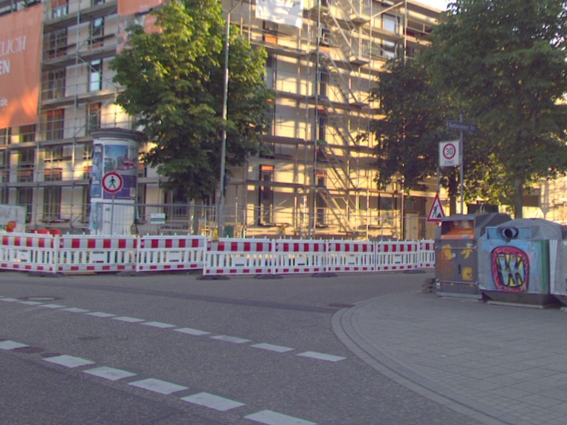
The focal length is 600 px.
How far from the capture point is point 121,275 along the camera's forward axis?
17244 mm

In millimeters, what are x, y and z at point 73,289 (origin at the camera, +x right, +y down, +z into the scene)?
(-4567, 1634, 13806)

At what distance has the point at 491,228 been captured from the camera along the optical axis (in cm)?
1134

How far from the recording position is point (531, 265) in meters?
10.5

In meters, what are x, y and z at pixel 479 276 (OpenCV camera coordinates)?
(3.95, 1.25, 11.86)

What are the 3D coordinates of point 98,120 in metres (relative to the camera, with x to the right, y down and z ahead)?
(-9.01, -4.42, 30.39)

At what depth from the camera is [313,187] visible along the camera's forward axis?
2915 cm

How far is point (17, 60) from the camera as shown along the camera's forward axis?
32952mm

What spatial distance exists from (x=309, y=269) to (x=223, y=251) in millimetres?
2970

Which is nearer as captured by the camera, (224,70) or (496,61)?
(496,61)

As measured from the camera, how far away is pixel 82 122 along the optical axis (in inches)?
1228

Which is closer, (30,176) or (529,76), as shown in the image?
(529,76)

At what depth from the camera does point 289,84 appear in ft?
93.3

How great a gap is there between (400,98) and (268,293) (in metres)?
16.3

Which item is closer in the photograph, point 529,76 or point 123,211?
point 529,76

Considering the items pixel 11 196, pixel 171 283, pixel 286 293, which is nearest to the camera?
pixel 286 293

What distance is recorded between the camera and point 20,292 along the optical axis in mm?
12998

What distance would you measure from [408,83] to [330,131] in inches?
178

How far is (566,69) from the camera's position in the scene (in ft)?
40.1

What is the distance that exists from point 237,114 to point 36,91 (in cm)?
1576

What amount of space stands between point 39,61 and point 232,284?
21.5 m

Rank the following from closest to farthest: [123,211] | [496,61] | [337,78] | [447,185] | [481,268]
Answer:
1. [481,268]
2. [496,61]
3. [123,211]
4. [447,185]
5. [337,78]

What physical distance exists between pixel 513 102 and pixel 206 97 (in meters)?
9.45
